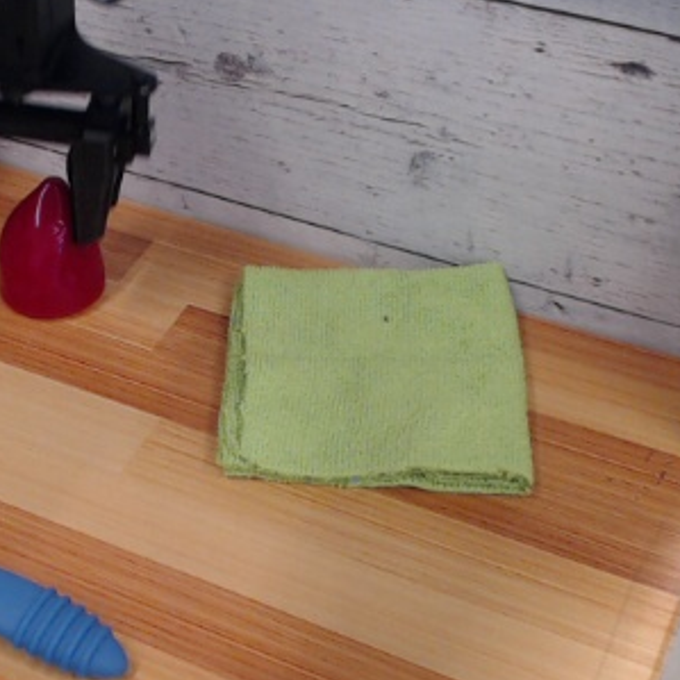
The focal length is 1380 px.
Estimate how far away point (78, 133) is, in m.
0.48
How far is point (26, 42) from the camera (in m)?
0.45
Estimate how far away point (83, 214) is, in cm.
49.8
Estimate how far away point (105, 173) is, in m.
0.48
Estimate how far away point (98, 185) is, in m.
0.48
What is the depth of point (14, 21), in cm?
44.8
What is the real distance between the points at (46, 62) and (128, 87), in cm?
2.9
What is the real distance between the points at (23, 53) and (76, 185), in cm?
5.2
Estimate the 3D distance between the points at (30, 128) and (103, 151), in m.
0.03
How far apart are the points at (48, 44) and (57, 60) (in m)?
0.01
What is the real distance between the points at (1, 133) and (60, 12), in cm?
4.7
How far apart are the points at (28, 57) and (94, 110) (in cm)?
3.0
